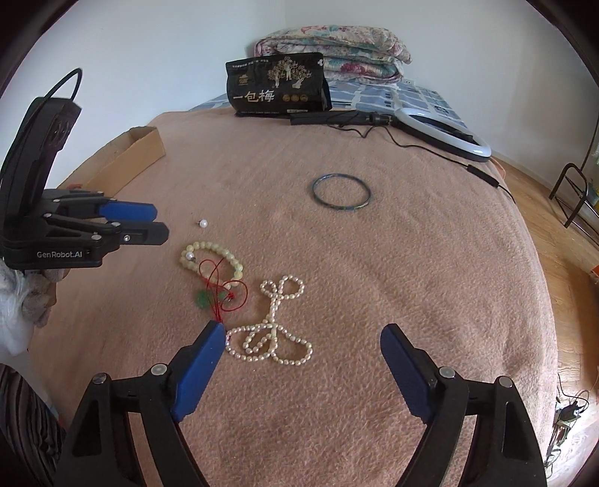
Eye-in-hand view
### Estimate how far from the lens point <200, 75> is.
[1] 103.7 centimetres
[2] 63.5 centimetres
[2] 63.5 centimetres

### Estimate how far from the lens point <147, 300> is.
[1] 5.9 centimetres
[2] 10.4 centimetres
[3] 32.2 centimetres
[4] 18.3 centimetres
[4] 18.3 centimetres

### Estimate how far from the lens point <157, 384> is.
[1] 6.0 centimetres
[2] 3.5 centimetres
[1] 6.0 centimetres

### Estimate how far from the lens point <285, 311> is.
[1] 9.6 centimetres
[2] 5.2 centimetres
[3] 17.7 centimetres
[3] 17.7 centimetres

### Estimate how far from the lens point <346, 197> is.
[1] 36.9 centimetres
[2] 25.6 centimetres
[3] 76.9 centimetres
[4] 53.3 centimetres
[2] 25.6 centimetres

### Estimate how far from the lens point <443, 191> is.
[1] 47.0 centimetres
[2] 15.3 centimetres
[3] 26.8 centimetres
[3] 26.8 centimetres

